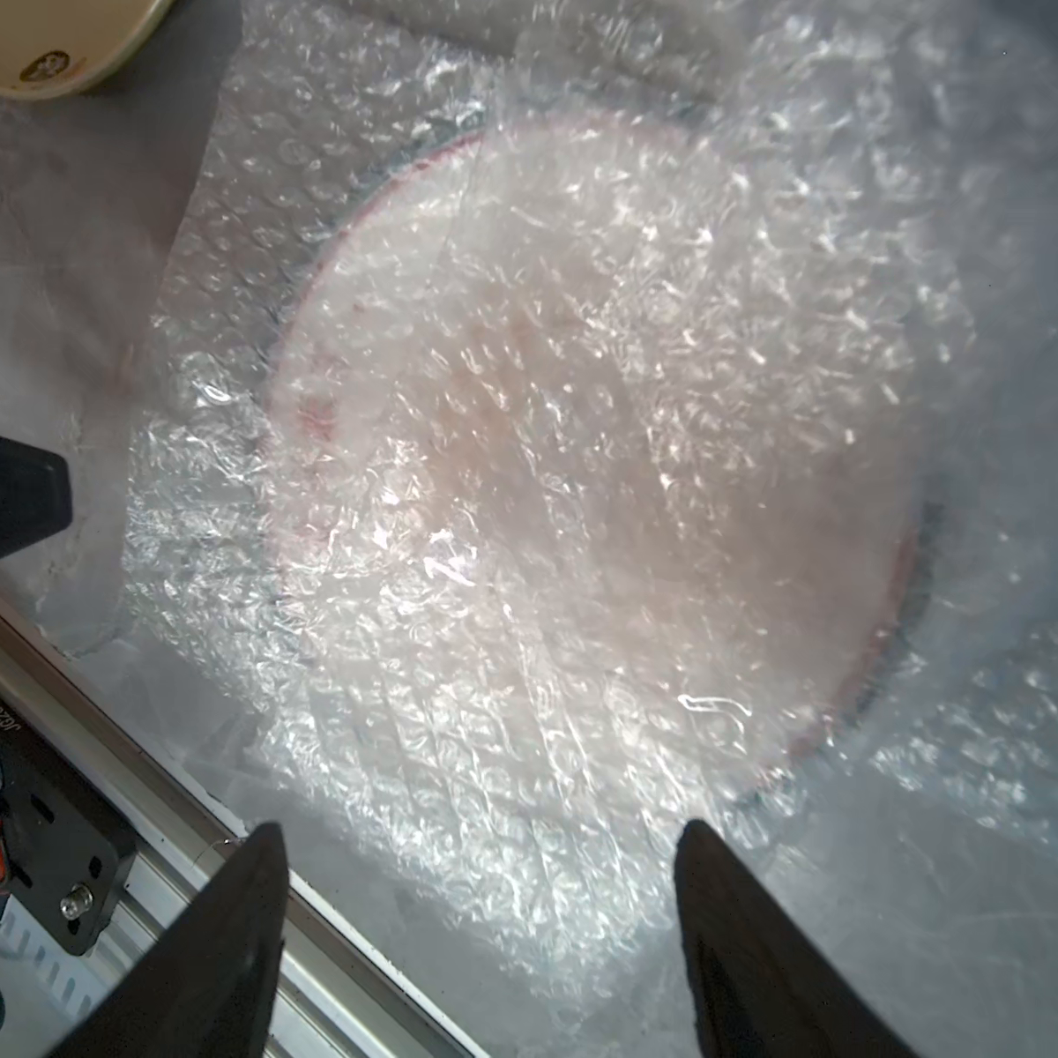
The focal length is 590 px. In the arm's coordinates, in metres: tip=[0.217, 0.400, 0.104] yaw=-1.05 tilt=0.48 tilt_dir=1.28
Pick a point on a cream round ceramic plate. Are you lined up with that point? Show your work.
Cream round ceramic plate: pixel (37, 49)
Where the gripper would land: (581, 676)
Gap right in the picture ≈ -0.204 m
Gap up in the picture ≈ 0.193 m
Picture right, in the arm's axes = (cos(yaw), sin(yaw)) = (cos(-1.05), sin(-1.05)) = (0.498, -0.867)
Picture up, in the arm's axes = (-sin(yaw), cos(yaw)) = (0.867, 0.498)
Move = gap right * picture right + gap up * picture up = -0.204 * (0.498, -0.867) + 0.193 * (0.867, 0.498) = (0.066, 0.273) m
Goal = tip + move = (0.217, 0.400) + (0.066, 0.273) = (0.283, 0.673) m
Distance to move = sqrt(0.066^2 + 0.273^2) = 0.281 m
Lined up (within 0.02 m)? 0.281 >= 0.02, so no
